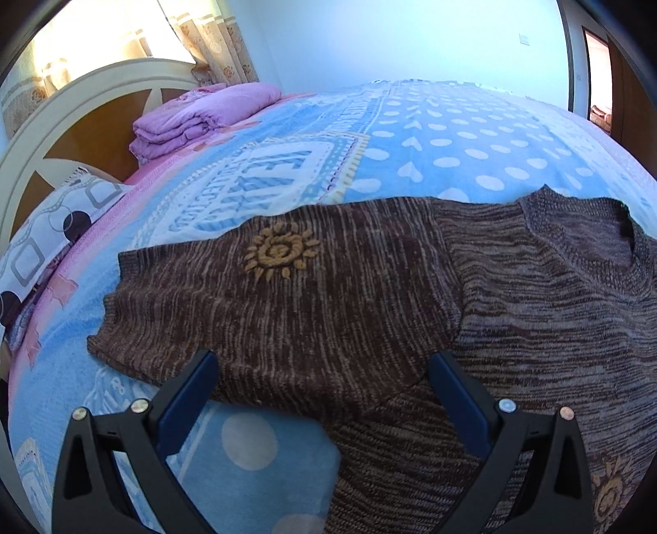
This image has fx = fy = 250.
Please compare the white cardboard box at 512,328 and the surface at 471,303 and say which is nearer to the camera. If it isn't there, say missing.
missing
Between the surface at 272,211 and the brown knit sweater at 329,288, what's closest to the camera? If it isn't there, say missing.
brown knit sweater at 329,288
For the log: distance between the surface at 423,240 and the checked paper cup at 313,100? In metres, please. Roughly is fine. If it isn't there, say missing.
missing
